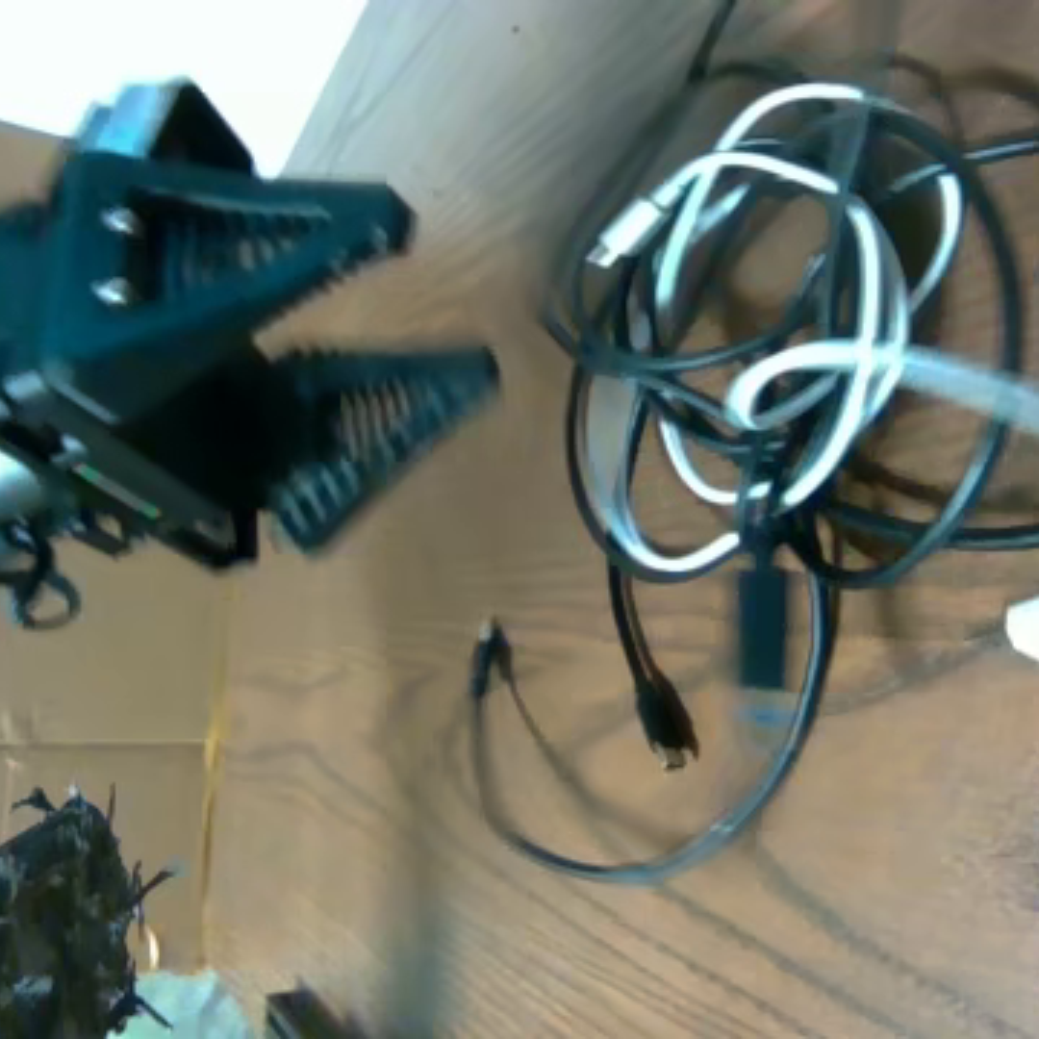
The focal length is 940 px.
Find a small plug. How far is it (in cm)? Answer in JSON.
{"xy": [665, 720], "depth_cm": 28.5}
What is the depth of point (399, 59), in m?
0.62
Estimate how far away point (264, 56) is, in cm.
82.4
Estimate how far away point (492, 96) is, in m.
0.47
